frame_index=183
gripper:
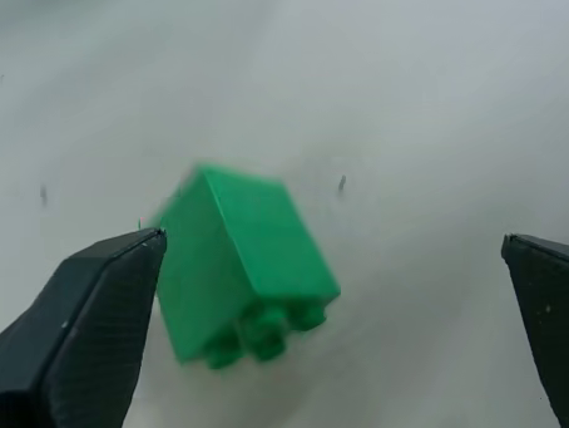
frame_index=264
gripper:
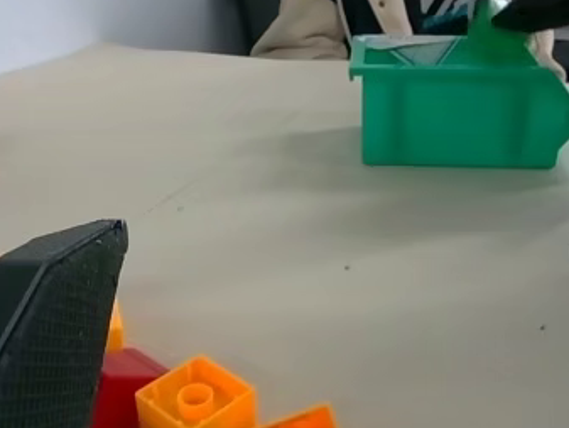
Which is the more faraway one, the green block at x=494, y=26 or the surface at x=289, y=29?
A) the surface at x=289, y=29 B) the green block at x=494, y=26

A

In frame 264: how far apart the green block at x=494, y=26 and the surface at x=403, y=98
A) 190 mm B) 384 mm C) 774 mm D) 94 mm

D

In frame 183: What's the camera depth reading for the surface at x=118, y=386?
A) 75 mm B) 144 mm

A

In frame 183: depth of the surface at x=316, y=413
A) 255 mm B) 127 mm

B

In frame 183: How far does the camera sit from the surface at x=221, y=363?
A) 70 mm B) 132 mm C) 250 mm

B

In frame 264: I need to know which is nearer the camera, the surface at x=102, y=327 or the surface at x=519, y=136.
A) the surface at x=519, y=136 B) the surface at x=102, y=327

B

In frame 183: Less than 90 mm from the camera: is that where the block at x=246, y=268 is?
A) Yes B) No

B

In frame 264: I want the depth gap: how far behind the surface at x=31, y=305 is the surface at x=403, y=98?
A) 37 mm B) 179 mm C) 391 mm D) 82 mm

C

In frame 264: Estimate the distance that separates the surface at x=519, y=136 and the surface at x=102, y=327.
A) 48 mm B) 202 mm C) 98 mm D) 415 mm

D

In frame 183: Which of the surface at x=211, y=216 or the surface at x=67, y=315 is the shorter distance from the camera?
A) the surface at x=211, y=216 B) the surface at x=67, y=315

B

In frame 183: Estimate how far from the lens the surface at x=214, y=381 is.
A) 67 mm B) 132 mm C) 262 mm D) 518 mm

B

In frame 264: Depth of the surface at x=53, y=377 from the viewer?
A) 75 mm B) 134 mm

A

